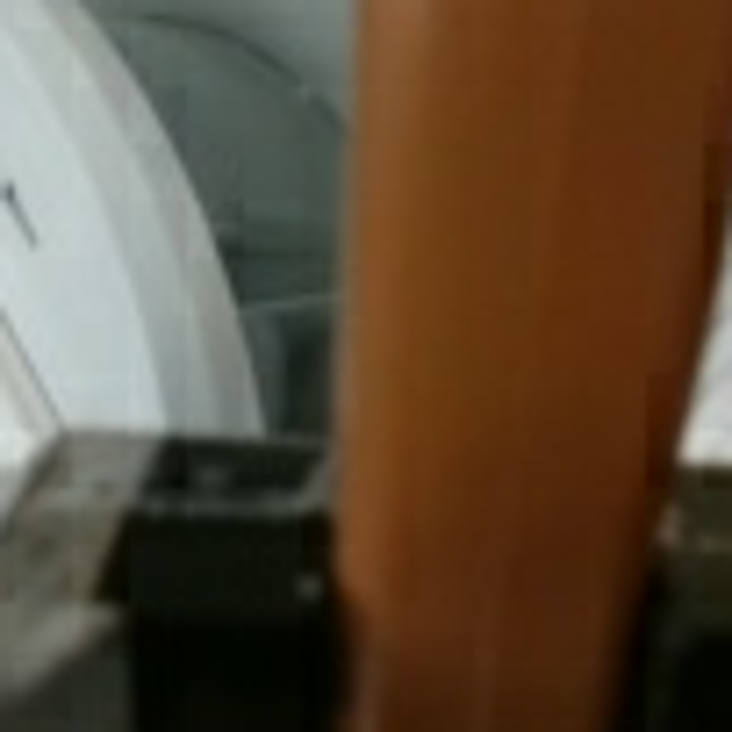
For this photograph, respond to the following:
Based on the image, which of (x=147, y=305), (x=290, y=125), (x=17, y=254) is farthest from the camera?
(x=290, y=125)

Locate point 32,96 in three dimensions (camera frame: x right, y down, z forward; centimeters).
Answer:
(-6.0, -4.9, 20.4)

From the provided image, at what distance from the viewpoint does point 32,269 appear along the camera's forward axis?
0.722ft

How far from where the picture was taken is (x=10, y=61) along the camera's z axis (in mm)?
208

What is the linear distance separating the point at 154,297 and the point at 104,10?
174 millimetres

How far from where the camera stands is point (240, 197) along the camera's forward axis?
0.851 ft

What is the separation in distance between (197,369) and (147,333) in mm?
10

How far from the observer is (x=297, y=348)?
287 mm

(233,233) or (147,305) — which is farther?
(233,233)

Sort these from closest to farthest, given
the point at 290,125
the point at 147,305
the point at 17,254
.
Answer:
the point at 147,305 < the point at 17,254 < the point at 290,125

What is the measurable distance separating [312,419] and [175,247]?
4.21 inches

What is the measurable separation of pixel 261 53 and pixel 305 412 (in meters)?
0.097

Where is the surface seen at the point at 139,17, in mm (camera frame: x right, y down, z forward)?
(-63, -97, 311)

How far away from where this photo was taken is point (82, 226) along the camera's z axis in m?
0.202

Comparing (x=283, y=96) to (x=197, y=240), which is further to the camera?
(x=283, y=96)

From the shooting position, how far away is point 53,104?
0.198 meters

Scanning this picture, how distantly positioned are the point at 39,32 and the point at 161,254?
52 mm

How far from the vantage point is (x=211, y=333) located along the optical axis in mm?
188

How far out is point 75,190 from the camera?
19.9cm

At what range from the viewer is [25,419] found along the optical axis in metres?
0.215

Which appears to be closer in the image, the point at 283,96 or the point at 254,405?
the point at 254,405

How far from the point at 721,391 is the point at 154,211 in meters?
0.108

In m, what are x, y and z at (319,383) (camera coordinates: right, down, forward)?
(-0.012, 0.005, 0.287)
